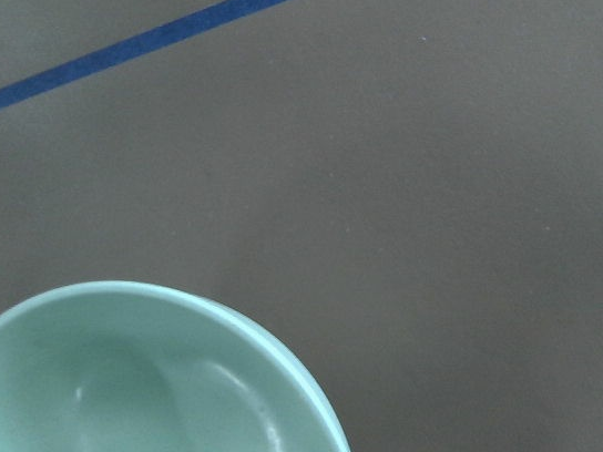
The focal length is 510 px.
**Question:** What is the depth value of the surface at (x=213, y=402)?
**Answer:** Depth: 0.197 m.

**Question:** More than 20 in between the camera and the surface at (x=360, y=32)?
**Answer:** no

